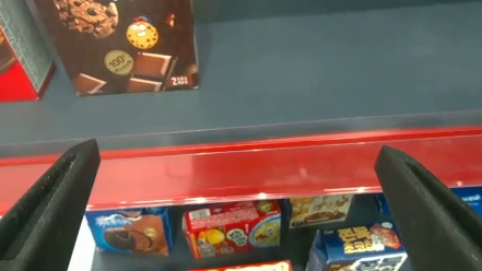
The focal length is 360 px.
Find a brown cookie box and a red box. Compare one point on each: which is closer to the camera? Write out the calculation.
Brown cookie box: pixel (117, 19), depth: about 20.4 cm
Red box: pixel (228, 227), depth: about 52.6 cm
Comparison: 20.4 < 52.6
Answer: brown cookie box
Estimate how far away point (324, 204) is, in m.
0.564
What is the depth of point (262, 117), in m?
0.219
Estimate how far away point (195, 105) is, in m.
0.231
